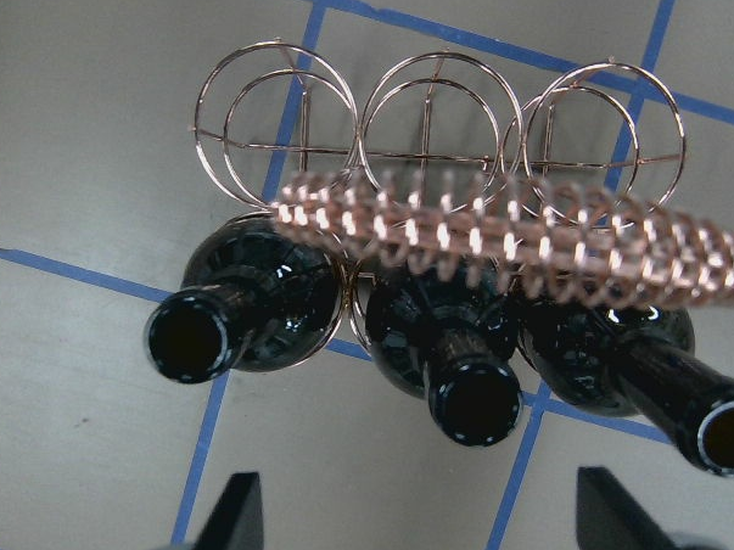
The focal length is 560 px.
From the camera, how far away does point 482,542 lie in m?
0.435

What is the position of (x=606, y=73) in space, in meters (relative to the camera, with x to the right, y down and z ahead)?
(0.171, -0.143, 0.396)

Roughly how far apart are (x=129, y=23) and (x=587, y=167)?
34.4cm

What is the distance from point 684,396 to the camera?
6.99 inches

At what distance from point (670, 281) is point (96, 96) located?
0.405 metres

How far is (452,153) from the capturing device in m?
0.405

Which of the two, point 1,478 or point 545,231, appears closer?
point 545,231

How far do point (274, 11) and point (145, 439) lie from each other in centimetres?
33.3

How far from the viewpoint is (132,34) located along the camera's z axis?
404 millimetres

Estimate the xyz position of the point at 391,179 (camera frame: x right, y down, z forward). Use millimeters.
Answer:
(18, -69, 406)

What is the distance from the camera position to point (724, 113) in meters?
0.396

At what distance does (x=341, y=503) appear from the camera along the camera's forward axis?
1.429 feet

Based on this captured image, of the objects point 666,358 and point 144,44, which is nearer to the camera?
point 666,358

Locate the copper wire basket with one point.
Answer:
[430,158]

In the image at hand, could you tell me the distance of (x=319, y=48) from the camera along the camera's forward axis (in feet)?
1.315

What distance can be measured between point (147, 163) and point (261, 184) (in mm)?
84

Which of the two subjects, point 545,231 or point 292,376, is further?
point 292,376

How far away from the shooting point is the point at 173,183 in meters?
0.414
